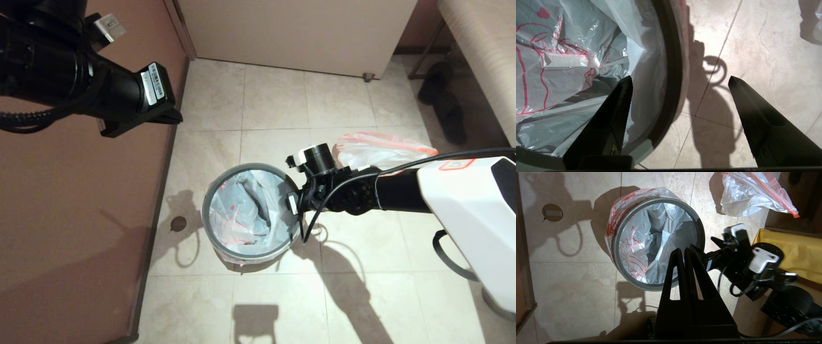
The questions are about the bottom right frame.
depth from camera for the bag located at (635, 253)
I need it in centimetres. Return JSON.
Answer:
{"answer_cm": 48.4}
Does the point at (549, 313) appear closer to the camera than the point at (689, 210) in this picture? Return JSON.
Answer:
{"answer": false}
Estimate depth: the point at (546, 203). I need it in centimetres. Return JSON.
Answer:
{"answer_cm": 53.7}
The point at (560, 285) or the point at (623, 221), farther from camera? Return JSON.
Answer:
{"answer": "point at (560, 285)"}
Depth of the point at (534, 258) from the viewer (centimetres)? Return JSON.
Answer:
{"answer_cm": 57.2}
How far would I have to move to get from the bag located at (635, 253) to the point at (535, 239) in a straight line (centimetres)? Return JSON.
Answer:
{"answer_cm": 38.9}
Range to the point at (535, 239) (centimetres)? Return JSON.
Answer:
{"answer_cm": 55.5}
